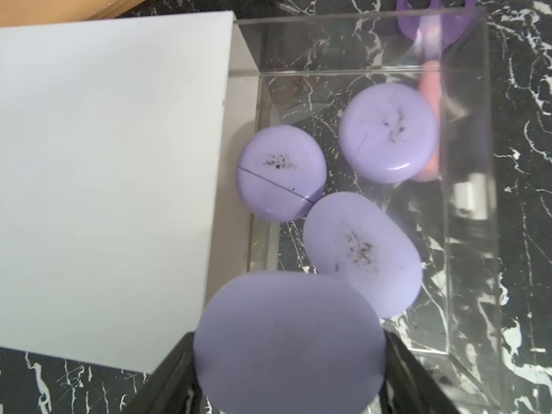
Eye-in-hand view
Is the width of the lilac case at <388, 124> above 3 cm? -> Yes
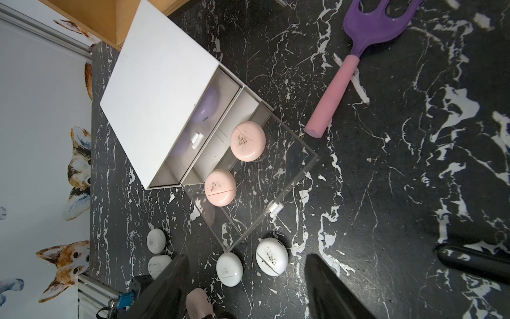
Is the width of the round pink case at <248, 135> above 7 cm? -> No
